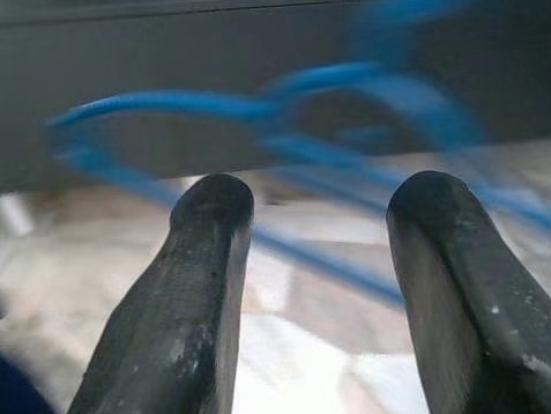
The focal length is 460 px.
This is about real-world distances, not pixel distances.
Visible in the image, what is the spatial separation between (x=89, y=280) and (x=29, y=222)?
7.80 inches

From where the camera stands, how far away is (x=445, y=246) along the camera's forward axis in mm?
73

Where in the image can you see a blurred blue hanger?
(425, 104)

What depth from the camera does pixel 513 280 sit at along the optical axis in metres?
0.065

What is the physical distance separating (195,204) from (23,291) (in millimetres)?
910

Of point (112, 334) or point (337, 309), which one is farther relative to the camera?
point (337, 309)

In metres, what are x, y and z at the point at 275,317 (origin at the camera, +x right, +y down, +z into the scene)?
(0.001, 0.196, 0.838)

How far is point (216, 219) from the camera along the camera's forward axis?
0.259ft

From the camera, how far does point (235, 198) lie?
0.090 m

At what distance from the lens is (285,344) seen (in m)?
0.810

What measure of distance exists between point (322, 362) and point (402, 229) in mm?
745

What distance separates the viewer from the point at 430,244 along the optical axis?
7.7 centimetres

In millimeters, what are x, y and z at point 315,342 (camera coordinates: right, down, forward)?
(70, 234, 810)

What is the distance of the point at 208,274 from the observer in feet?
0.216

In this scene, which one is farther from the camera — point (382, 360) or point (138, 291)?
point (382, 360)

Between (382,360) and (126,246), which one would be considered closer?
(382,360)

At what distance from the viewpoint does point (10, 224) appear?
0.946m
